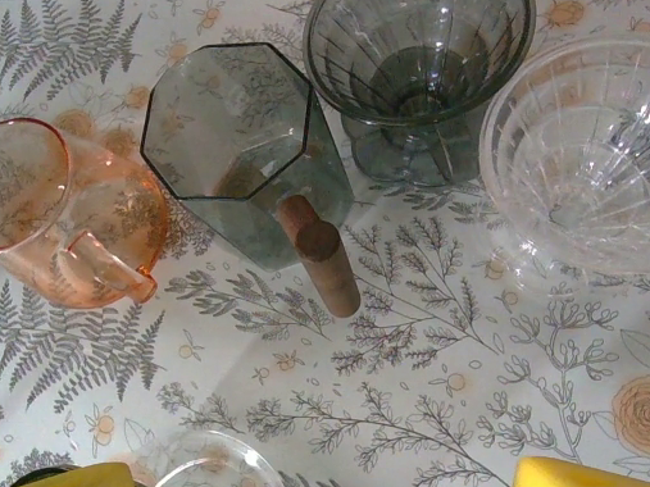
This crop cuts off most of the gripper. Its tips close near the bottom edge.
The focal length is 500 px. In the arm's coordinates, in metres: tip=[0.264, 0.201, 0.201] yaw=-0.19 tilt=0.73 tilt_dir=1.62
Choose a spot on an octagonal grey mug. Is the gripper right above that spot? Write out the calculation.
Octagonal grey mug: at (244, 146)
Going straight down, the gripper lands at: (394, 446)
Gap right in the image ≈ -0.079 m
Gap up in the image ≈ 0.178 m
Image right, in the arm's axes = (cos(yaw), sin(yaw)) = (cos(-0.19), sin(-0.19)) = (0.982, -0.189)
Image up, in the arm's axes = (-sin(yaw), cos(yaw)) = (0.189, 0.982)
Move = gap right · image right + gap up · image up = -0.079 · (0.982, -0.189) + 0.178 · (0.189, 0.982) = (-0.044, 0.190) m
Target = tip + move = (0.264, 0.201) + (-0.044, 0.190) = (0.220, 0.391) m
Length of the move = √((-0.044)² + 0.190²) = 0.195 m
Lined up (within 0.02 m)? 0.195 ≥ 0.02, so no
